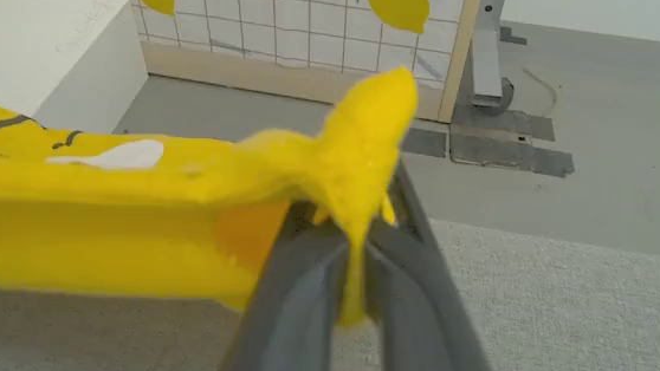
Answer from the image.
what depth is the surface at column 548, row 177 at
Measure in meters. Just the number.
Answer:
0.821
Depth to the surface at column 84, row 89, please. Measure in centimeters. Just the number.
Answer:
73.7
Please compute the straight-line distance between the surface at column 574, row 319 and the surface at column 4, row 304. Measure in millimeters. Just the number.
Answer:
255
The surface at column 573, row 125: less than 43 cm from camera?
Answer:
No
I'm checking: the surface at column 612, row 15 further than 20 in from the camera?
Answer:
Yes
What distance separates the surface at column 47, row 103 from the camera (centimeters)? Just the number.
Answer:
66.9
